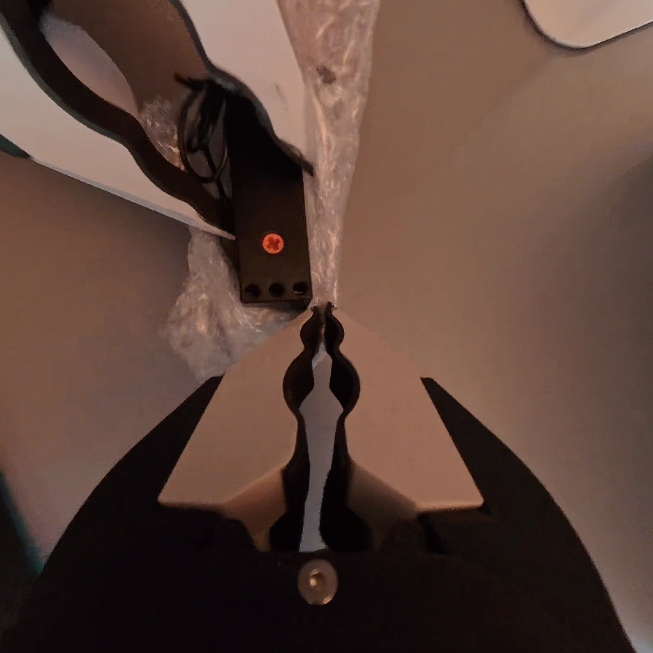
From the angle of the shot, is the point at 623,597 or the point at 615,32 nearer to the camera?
the point at 623,597

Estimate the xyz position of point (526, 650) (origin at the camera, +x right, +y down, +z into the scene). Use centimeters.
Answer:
(2.5, 4.1, 4.1)

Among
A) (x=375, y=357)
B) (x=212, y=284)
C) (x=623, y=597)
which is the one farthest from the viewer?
(x=623, y=597)

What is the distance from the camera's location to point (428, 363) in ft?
0.587

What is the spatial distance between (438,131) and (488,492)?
0.193 m

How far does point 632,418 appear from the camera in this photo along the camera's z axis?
190 millimetres

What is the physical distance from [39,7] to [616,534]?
12.89 inches

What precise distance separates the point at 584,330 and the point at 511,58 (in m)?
0.161

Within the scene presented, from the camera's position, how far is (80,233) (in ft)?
0.540

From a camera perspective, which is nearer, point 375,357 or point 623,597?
point 375,357

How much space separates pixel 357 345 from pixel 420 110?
158 mm

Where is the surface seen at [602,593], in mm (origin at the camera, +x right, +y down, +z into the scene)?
(42, 41, 50)

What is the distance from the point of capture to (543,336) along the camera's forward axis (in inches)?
7.43

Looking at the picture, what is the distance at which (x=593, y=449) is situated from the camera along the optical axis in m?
0.184

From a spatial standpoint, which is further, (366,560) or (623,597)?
(623,597)

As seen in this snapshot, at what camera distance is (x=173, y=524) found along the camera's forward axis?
0.058m

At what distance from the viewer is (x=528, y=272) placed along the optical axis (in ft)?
0.631

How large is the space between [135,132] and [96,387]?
4.47 inches

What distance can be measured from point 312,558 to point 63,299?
171mm

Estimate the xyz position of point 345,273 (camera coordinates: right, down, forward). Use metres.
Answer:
(0.009, -0.027, 0.179)

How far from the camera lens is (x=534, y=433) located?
0.595 feet

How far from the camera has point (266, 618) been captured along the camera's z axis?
0.142 ft

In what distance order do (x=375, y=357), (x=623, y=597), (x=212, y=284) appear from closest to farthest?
(x=375, y=357) < (x=212, y=284) < (x=623, y=597)
